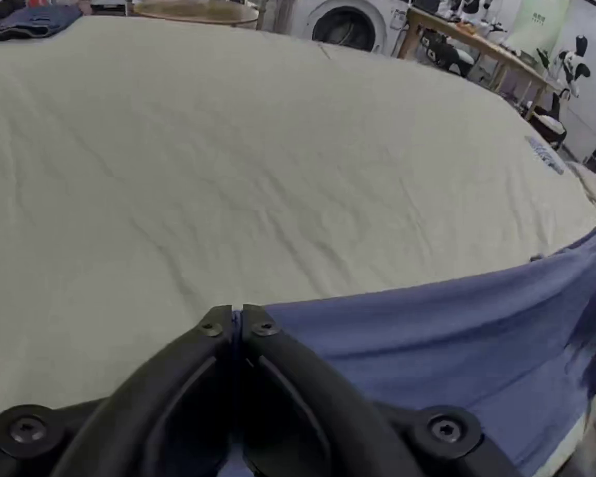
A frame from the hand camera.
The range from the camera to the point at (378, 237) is 350 mm.
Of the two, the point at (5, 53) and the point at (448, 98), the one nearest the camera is the point at (5, 53).
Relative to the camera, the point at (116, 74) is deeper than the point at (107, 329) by 193 mm.
